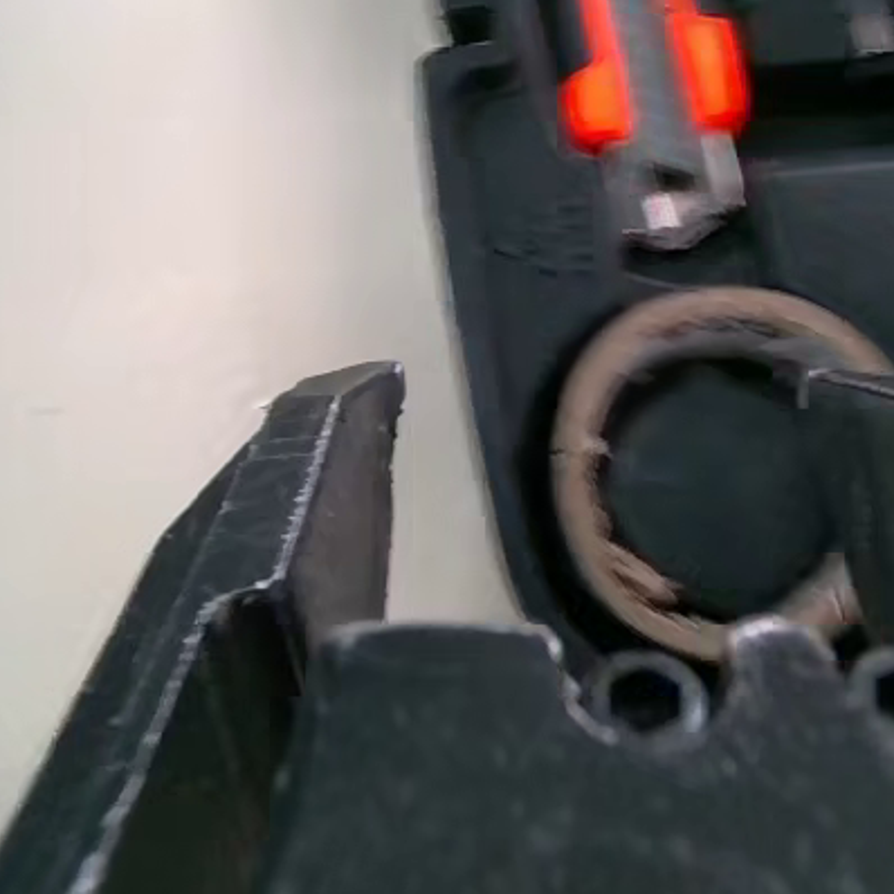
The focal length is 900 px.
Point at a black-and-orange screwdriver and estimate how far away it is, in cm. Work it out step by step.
Location: (650, 57)
Edges: (555, 50), (720, 14)
Span in pixels = √((720 - 555)² + (50 - 14)²) = 169 px
Physical span ≈ 2.8 cm
Depth = focal length · physical span / span in pixels = 900 · 2.8 / 169 = 14.9 cm
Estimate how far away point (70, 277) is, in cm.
14.9
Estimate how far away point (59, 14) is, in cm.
16.7
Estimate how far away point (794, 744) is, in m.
0.05
